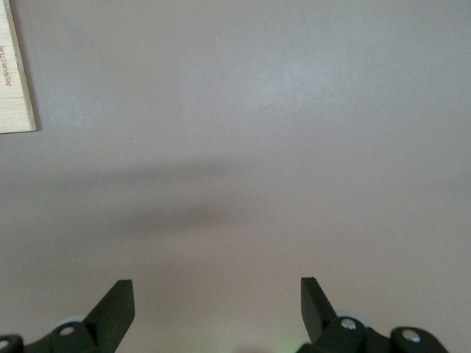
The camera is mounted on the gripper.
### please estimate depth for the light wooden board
21.3 inches.

